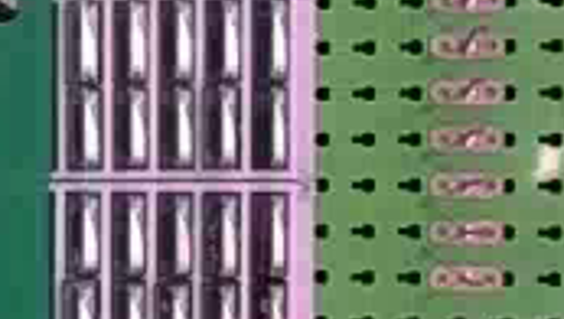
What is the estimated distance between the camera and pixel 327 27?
2.582ft

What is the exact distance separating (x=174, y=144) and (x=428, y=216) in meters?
0.283

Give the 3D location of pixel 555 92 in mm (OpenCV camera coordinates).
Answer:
(298, -73, 756)

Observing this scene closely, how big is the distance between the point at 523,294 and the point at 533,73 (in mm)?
238

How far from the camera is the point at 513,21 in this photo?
29.82 inches

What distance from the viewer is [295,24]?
646mm

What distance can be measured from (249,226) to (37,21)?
0.833 ft

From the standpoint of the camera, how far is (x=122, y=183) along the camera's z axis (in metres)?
0.641

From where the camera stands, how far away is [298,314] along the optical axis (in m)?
0.641

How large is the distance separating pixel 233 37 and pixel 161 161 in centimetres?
12.6

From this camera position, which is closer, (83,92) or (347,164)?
(83,92)

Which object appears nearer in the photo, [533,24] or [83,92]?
[83,92]

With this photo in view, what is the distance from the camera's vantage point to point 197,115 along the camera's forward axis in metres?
0.639

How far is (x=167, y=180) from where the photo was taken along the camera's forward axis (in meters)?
0.635

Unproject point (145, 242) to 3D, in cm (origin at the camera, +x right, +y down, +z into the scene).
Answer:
(-12.0, 7.5, 63.2)

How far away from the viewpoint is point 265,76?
25.02 inches

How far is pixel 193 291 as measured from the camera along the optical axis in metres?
0.615

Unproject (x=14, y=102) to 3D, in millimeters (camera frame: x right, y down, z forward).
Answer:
(-216, -45, 599)

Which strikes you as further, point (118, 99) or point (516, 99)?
point (516, 99)

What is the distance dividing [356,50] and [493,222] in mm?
247

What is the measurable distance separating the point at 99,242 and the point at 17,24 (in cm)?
19.3
